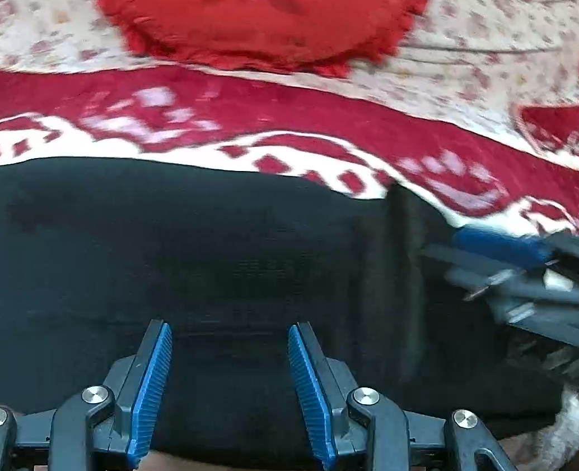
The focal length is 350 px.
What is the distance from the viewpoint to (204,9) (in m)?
0.309

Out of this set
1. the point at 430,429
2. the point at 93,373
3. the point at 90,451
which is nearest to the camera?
the point at 90,451

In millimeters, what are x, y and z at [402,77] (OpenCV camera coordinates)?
(185, -244, 481)

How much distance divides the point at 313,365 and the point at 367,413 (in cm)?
2.5

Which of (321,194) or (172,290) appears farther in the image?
(321,194)

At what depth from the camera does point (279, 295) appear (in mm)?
158

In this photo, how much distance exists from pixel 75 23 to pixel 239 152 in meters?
0.372

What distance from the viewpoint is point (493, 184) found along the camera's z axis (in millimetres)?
284

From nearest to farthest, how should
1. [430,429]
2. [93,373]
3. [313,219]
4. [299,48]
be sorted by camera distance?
1. [430,429]
2. [93,373]
3. [313,219]
4. [299,48]

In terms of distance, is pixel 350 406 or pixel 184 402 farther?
pixel 184 402

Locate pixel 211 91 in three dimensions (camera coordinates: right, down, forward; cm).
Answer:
(-6.3, -12.5, 27.3)

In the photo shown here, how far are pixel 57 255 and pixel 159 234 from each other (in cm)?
5.3

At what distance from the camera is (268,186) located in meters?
0.183

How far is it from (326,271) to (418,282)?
4.6 cm

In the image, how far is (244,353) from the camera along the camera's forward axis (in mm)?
142

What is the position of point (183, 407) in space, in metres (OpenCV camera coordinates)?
(-0.041, 0.071, 0.125)

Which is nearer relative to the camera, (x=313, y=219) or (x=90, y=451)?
(x=90, y=451)

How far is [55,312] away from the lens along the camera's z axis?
4.98 inches

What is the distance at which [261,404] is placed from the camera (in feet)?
0.433

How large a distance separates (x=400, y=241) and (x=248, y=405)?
0.106 m

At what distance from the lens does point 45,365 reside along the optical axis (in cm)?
11.2

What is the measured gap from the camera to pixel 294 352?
110 mm

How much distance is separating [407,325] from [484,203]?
17.5cm
